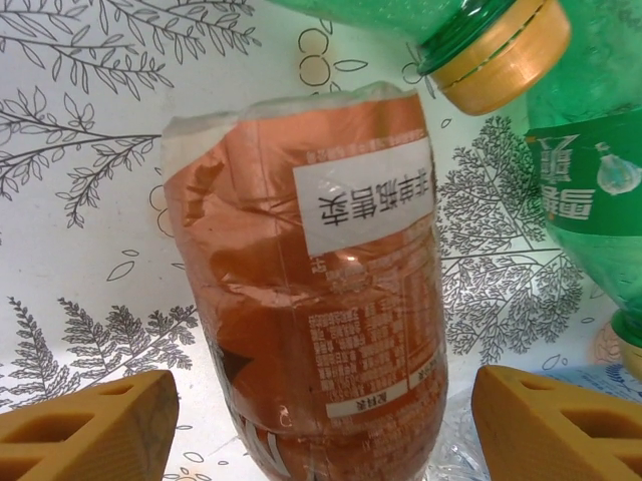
If the image were flipped left-to-right, on which side of the yellow cap located at (x=502, y=50) would the brown bottle located at (x=321, y=301) be, left or right?
Answer: right
Which way would a fan aimed from the yellow cap located at (x=502, y=50) at the brown bottle located at (x=321, y=301) push the air, left or right as seen by the camera?
Answer: left
